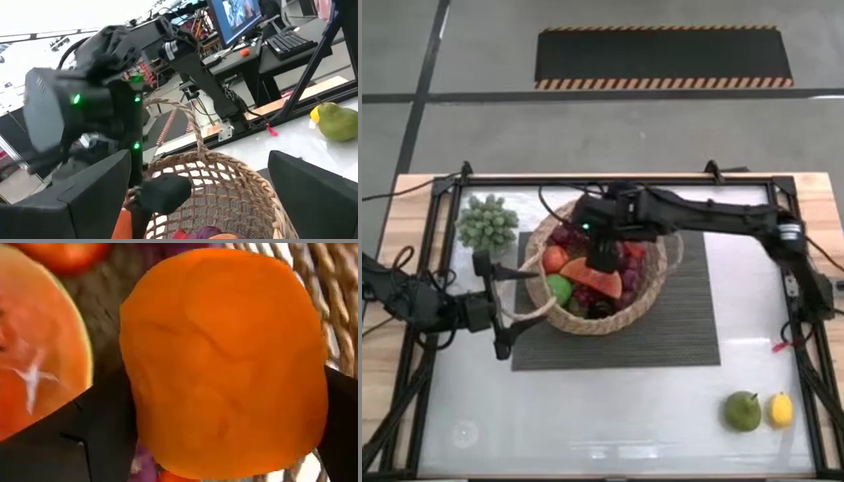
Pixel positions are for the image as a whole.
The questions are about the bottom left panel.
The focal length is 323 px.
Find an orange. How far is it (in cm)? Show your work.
Position in the image: (226, 358)
Endpoints: (202, 249), (250, 475)
Apparent size = sqrt((250 - 202)^2 + (475 - 249)^2) = 231 px
Physical size: about 6.5 cm
Distance from the camera = focal length * physical size / apparent size = 323 * 6.5 / 231 = 9.1 cm
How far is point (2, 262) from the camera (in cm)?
16.9
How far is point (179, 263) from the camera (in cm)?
9.1
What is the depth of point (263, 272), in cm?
8.9
